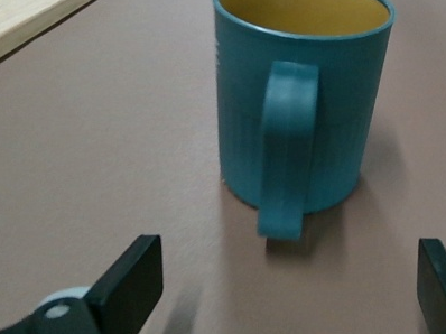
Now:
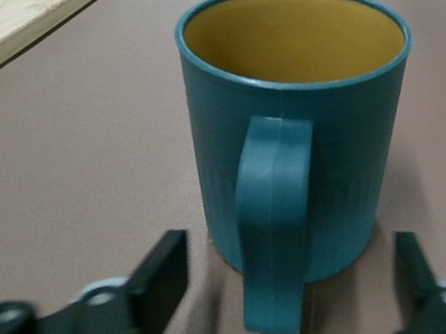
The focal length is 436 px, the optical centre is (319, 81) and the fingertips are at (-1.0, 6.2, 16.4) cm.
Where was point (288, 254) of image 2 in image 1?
[298, 163]
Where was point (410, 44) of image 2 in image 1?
[394, 17]
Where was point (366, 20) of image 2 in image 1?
[360, 1]
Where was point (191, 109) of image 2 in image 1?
[220, 60]
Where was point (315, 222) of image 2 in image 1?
[315, 156]
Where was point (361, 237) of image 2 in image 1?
[349, 180]
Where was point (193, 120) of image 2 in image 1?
[221, 70]
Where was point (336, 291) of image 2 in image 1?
[327, 222]
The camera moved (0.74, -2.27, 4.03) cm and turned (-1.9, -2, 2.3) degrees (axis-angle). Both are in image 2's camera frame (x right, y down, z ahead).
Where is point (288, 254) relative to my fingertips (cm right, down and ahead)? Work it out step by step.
In image 1: (298, 163)
Lens distortion: small
Without the rotation = (298, 163) rotated by (1.9, 2, -2.3) degrees = (316, 149)
Shift in y = 149 − 254 = -105 px
Pixels from centre = 149 − 81 = 68 px
Depth = (focal length × move down − pixels from centre × move ahead) / shift = (436 × (-2.27) − 68 × 4.03) / (-105) = (-989.72 − 274.04) / (-105) = -1263.76 / (-105) = 12.0 cm
Right of the camera = (x − centre x) × depth / focal length = (288 − 319) × 12.0 / 436 = -0.9 cm
Down from the camera = (y − centre y) × depth / focal length = (254 − 81) × 12.0 / 436 = 4.8 cm
From the fingertips = (right, down, depth) − fingertips = (-0.9, 4.8, 12.0) − (-1.0, 6.2, 16.4) = (0.1, -1.4, -4.4) cm
Is that point where the fingertips would close? maybe
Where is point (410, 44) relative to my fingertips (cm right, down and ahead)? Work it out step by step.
In image 1: (394, 17)
Lens distortion: small
Without the rotation = (394, 17) rotated by (1.9, 2, -2.3) degrees = (407, -2)
Shift in y = -2 − 44 = -46 px
Pixels from centre = -2 − 81 = -83 px
Depth = (focal length × move down − pixels from centre × move ahead) / shift = (436 × (-2.27) − (-83) × 4.03) / (-46) = (-989.72 − (-334.49)) / (-46) = -655.23 / (-46) = 14.2 cm
Right of the camera = (x − centre x) × depth / focal length = (410 − 319) × 14.2 / 436 = 3.0 cm
Down from the camera = (y − centre y) × depth / focal length = (44 − 81) × 14.2 / 436 = -1.2 cm
From the fingertips = (right, down, depth) − fingertips = (3.0, -1.2, 14.2) − (-1.0, 6.2, 16.4) = (4.0, -7.4, -2.2) cm
Is that point where the fingertips would close? no
